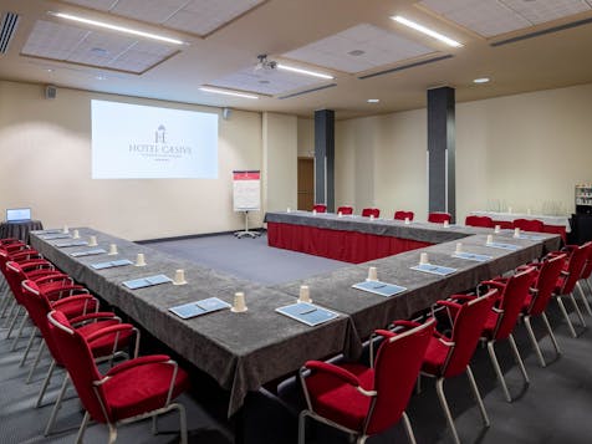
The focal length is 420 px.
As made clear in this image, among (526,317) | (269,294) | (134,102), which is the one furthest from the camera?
(134,102)

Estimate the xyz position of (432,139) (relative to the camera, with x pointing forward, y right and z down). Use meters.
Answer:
(8.01, 2.58, -1.55)

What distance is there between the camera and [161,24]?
4.66m

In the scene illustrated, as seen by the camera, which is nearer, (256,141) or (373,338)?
(373,338)

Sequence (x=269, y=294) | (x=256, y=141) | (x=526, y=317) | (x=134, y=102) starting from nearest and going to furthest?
(x=269, y=294) < (x=526, y=317) < (x=134, y=102) < (x=256, y=141)

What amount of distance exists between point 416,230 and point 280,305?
13.0ft

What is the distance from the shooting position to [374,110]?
34.7 ft

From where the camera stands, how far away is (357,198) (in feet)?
40.2

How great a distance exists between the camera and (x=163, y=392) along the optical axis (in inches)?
76.8

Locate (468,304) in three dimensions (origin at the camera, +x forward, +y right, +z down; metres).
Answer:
(2.08, 0.85, 0.40)

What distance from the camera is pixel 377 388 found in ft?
5.50

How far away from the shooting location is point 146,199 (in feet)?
30.1

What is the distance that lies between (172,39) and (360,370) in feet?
14.9

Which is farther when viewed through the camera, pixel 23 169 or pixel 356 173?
pixel 356 173

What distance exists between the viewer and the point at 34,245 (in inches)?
219

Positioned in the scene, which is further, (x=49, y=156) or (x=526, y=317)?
(x=49, y=156)

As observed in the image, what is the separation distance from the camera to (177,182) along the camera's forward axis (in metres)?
9.60

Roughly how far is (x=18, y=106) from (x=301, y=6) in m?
5.99

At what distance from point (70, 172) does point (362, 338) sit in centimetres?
765

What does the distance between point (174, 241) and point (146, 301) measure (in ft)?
23.5

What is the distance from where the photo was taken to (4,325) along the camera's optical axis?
4243 mm

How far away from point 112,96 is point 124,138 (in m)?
0.86

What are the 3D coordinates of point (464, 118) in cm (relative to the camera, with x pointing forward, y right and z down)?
(959, 382, -234)
